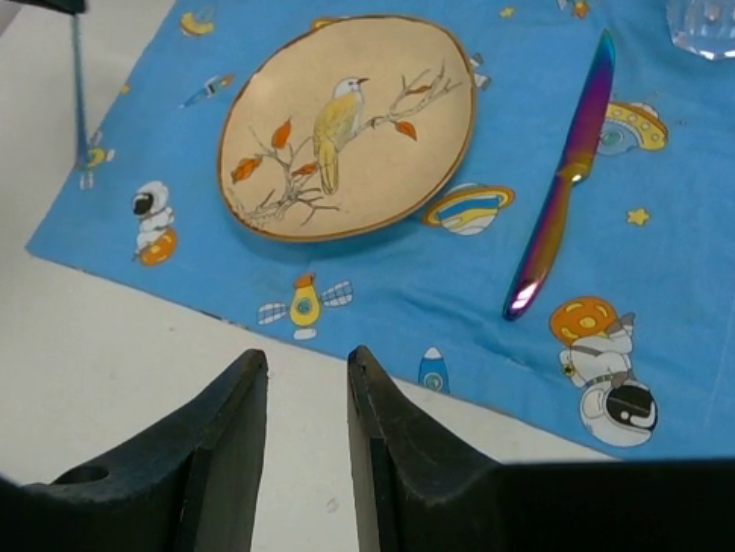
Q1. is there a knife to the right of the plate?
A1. yes, there is

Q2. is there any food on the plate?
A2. no, no food on it

Q3. dist the knife at pixel (564, 179) to the round plate at pixel (347, 126), in inches?
A3. It comes to 6.3 inches.

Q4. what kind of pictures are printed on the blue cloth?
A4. it has space-themed pictures like astronauts, planets, rockets and stars.

